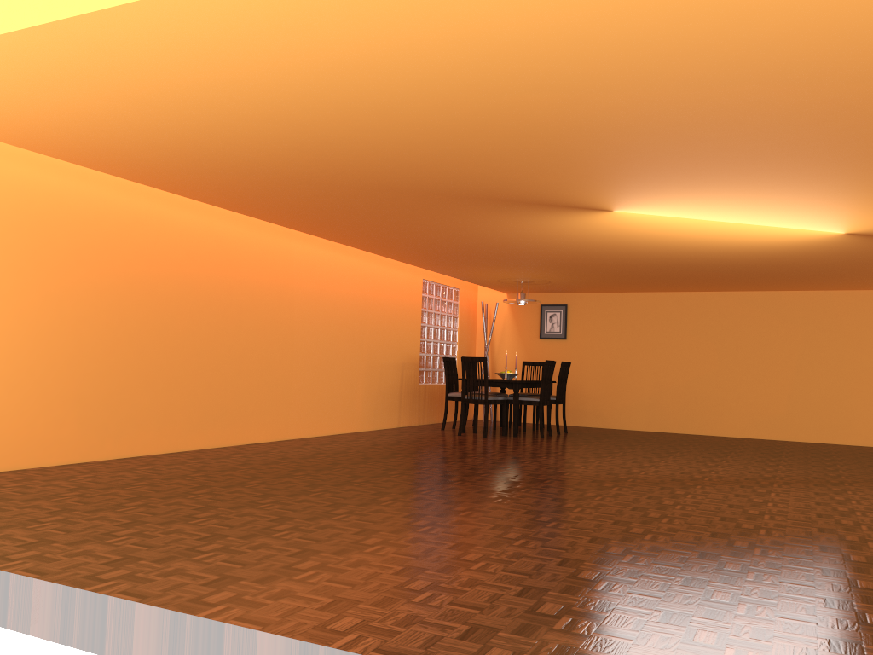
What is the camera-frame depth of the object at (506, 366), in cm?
811.4
